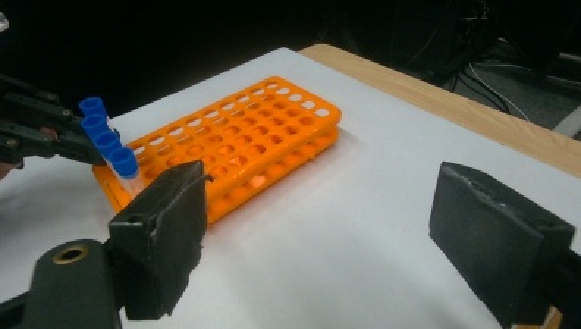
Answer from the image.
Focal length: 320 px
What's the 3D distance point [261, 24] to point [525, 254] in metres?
I get 1.430 m.

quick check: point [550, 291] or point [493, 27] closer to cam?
Point [550, 291] is closer to the camera.

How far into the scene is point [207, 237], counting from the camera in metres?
Around 0.301 m.

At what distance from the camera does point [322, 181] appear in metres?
The camera is 0.344 m from point [322, 181].

